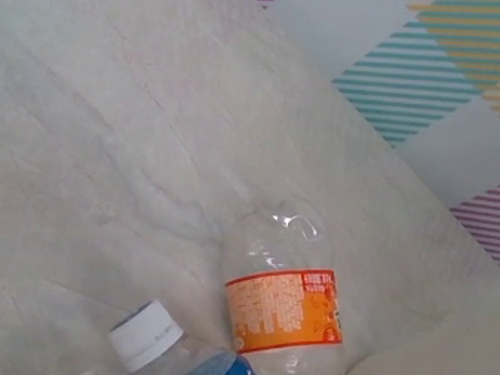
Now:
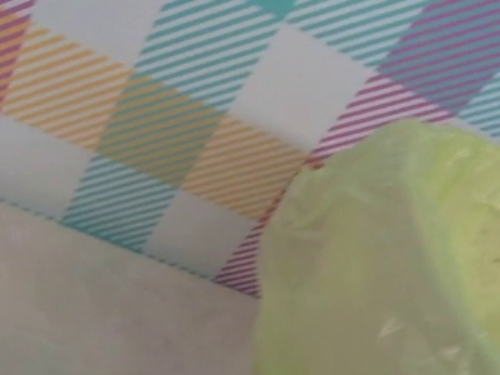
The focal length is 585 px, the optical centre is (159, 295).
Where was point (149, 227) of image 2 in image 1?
[417, 126]
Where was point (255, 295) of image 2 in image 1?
[484, 246]
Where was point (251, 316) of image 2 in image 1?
[476, 264]
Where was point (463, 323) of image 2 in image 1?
out of view
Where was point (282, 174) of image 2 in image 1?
out of view
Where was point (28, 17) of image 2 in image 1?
out of view
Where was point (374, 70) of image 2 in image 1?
out of view
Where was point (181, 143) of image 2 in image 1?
out of view
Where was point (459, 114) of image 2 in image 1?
out of view
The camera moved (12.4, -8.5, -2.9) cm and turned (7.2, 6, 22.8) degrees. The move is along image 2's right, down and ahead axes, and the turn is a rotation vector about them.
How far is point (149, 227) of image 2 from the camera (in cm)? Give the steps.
Match in image 1: (417, 126)
Lens distortion: small
Corrected for the turn = (417, 126) rotated by (-7.2, -6, -22.8) degrees = (276, 137)
Parallax in x = 276 - 149 = 127 px
Pixels from centre = 276 - 159 = 117 px
Depth = (focal length * move right - pixels from centre * move ahead) / parallax = (585 * 12.4 - 117 * (-2.9)) / 127 = (7254 - (-339.3)) / 127 = 7593.3 / 127 = 59.8 cm
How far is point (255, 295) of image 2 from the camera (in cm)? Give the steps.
Match in image 1: (484, 246)
Lens distortion: small
Corrected for the turn = (484, 246) rotated by (-7.2, -6, -22.8) degrees = (378, 215)
Parallax in x = 378 - 255 = 123 px
Pixels from centre = 378 - 159 = 219 px
Depth = (focal length * move right - pixels from centre * move ahead) / parallax = (585 * 12.4 - 219 * (-2.9)) / 123 = (7254 - (-635.1)) / 123 = 7889.1 / 123 = 64.1 cm
